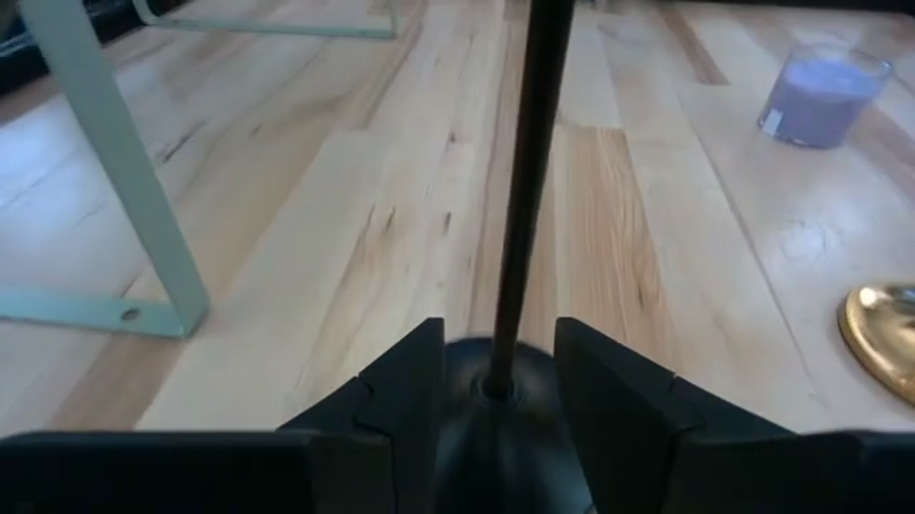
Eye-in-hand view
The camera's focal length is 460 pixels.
Query: How distant is the slim stem at (522, 186) from the gripper fingertips? Tell me briefly.
Result: The fingertips are 4.5 cm from the slim stem at (522, 186).
